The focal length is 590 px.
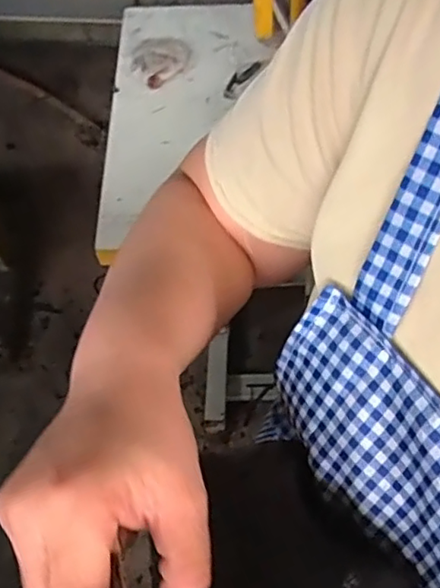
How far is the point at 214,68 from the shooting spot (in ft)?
3.686

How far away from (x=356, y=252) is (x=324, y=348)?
0.152ft

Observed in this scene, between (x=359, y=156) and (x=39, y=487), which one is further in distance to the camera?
(x=359, y=156)

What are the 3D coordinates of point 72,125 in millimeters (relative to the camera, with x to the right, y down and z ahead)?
(-551, -611, 2402)

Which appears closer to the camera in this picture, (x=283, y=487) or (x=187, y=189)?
(x=283, y=487)

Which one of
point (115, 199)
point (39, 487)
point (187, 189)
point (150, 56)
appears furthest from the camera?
point (150, 56)

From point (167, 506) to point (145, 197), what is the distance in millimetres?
816

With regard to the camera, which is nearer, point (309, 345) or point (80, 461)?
point (80, 461)

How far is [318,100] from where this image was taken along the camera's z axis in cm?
29.2

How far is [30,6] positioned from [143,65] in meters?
0.372

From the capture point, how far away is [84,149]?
2394 mm

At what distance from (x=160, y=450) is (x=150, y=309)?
0.308 feet

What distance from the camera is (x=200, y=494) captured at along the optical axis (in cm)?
23.5

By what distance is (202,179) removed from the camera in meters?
0.421

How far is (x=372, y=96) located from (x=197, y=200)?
0.520 ft

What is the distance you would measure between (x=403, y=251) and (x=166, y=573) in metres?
0.161

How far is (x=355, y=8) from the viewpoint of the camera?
10.51 inches

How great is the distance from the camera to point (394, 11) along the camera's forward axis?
24.6cm

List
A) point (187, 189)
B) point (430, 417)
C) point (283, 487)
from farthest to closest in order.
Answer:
1. point (187, 189)
2. point (283, 487)
3. point (430, 417)

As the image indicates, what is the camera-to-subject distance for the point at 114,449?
0.726ft

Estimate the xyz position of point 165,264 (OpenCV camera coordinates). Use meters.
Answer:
(-0.030, -0.015, 0.340)

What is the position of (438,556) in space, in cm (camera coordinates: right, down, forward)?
(9.4, 11.2, 23.5)

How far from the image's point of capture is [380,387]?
256 millimetres
